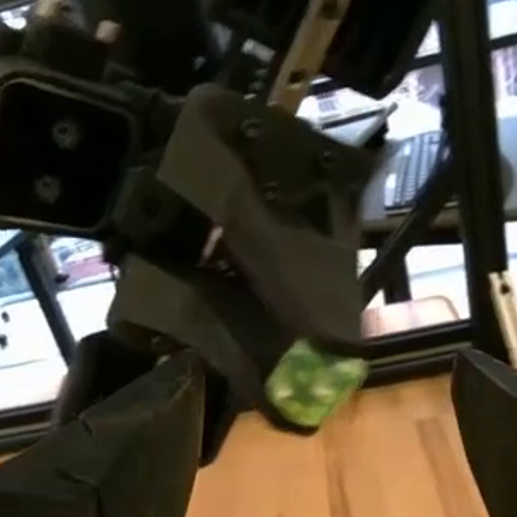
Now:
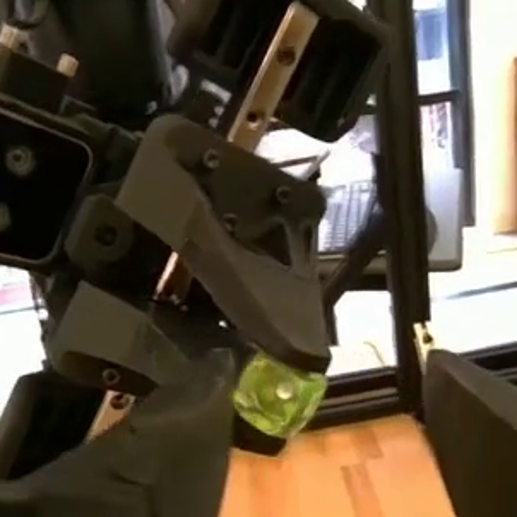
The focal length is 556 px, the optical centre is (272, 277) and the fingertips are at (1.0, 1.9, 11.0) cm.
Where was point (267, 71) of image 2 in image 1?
[309, 26]
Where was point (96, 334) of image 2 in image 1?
[145, 304]
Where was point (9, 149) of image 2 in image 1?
[55, 123]
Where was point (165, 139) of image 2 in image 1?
[202, 111]
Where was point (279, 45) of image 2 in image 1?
out of view
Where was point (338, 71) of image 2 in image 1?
[387, 21]
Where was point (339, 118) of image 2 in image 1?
[387, 74]
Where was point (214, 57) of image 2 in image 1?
[255, 14]
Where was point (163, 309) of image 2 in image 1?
[210, 277]
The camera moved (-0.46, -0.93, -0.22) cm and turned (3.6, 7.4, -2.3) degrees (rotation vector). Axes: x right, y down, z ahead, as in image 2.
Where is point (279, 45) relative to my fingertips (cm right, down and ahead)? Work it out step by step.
In image 1: out of view, so can't triangulate
Depth by eye ≈ 15.7 cm
Right of the camera = (x − centre x) × depth / focal length = (279 − 272) × 15.7 / 556 = 0.2 cm
Down from the camera = (y − centre y) × depth / focal length = (45 − 277) × 15.7 / 556 = -6.6 cm
Offset = (right, down, depth) − fingertips = (0.2, -6.6, 15.7) − (1.0, 1.9, 11.0) = (-0.8, -8.5, 4.7) cm
Between the fingers? no
